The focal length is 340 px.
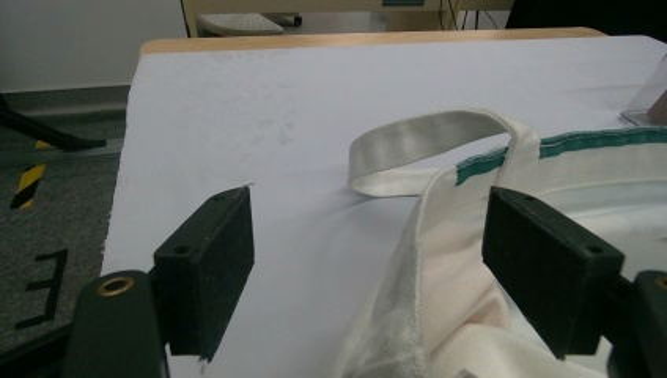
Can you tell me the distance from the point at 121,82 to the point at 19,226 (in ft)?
2.064

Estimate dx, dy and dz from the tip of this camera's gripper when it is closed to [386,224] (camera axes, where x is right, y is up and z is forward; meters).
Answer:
(0.025, -0.016, 0.111)

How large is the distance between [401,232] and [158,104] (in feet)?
0.774

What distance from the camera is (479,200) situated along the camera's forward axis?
0.176m

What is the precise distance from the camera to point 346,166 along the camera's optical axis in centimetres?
26.4

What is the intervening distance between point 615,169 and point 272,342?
0.216 metres

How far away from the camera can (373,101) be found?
337mm

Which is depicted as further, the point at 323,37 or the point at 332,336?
the point at 323,37

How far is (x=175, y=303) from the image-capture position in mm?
66

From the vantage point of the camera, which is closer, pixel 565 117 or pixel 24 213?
pixel 565 117

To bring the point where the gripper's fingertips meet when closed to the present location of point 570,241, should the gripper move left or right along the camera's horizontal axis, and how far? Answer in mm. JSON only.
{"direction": "right", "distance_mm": 39}

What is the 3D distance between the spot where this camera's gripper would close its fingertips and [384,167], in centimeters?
8.6

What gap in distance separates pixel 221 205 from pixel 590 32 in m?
0.773

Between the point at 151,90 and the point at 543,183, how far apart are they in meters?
0.323

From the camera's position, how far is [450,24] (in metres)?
1.547

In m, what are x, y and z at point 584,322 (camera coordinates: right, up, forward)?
(0.050, -0.027, 0.068)

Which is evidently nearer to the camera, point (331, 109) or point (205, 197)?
point (205, 197)

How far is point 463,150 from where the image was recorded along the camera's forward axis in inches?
11.50

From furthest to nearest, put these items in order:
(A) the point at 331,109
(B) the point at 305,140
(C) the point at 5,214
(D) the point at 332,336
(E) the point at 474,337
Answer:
(C) the point at 5,214, (A) the point at 331,109, (B) the point at 305,140, (D) the point at 332,336, (E) the point at 474,337

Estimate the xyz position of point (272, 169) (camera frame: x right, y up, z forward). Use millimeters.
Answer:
(-45, 15, 253)

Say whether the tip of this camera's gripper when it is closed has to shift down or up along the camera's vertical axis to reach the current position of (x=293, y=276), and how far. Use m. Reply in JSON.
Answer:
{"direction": "down", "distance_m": 0.041}

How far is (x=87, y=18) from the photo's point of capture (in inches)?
43.55

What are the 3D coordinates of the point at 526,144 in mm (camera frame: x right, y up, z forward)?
(92, 22, 163)

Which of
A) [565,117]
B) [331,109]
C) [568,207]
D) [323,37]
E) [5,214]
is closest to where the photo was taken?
[568,207]

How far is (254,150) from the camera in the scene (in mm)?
266

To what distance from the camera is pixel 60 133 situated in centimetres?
108.0

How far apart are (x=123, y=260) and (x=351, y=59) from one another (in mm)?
320
